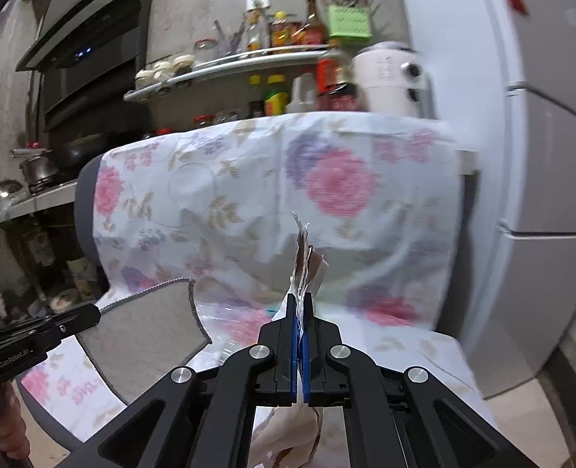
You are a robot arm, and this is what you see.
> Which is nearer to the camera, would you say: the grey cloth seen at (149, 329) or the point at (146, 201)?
Should be the grey cloth seen at (149, 329).
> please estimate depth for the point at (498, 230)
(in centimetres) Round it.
Close to 36 centimetres.
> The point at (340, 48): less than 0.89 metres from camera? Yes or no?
yes
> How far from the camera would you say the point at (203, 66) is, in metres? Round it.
About 0.67 metres.
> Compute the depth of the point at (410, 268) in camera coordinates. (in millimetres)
It's 380 millimetres away.
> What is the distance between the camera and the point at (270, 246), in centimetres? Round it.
Maybe 41 centimetres.
